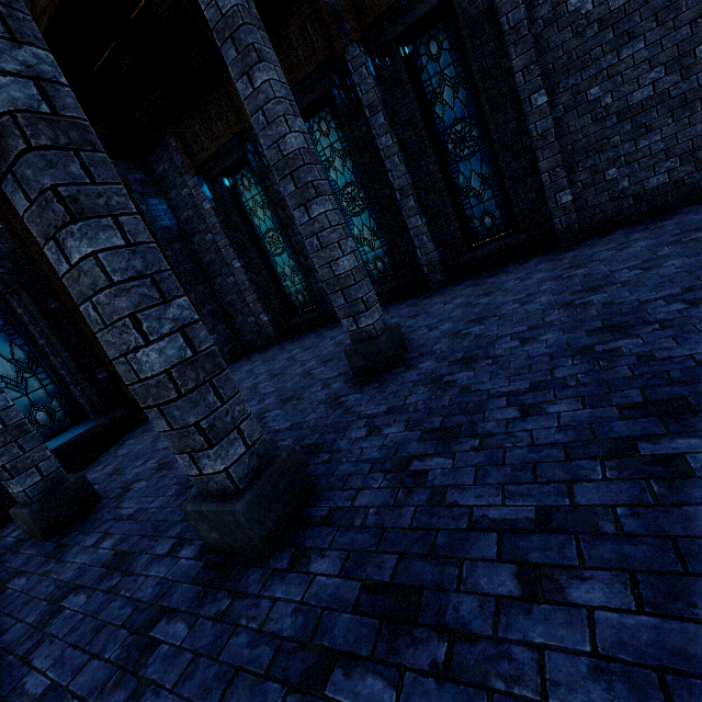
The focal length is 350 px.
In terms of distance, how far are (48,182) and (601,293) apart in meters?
5.53

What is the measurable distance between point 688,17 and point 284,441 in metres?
9.30

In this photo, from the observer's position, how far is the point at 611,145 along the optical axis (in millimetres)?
6777

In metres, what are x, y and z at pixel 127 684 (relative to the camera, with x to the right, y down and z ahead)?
(-1.32, 1.98, 2.08)

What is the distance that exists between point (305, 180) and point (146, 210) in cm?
900

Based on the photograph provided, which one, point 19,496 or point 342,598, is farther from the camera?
point 19,496

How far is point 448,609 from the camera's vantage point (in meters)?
1.72

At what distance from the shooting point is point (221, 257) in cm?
1170

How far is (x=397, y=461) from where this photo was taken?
9.87ft

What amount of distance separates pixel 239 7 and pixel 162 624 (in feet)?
20.0

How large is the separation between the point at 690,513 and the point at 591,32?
330 inches

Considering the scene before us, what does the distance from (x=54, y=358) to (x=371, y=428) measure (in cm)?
835

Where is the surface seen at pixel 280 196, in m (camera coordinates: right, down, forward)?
(-2.05, -4.47, 10.19)

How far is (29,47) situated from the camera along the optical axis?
206 cm

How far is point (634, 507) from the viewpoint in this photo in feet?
5.91

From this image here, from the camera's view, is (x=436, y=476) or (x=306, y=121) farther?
(x=306, y=121)

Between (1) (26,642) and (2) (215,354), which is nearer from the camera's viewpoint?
(2) (215,354)

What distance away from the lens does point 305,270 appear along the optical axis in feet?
35.6

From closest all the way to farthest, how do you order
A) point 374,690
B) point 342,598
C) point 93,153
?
point 374,690
point 342,598
point 93,153

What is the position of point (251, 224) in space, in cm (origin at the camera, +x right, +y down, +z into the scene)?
(-317, -404, 1120)

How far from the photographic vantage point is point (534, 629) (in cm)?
150

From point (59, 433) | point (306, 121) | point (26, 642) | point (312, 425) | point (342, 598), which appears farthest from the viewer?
point (306, 121)

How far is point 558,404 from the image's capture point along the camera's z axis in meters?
2.81
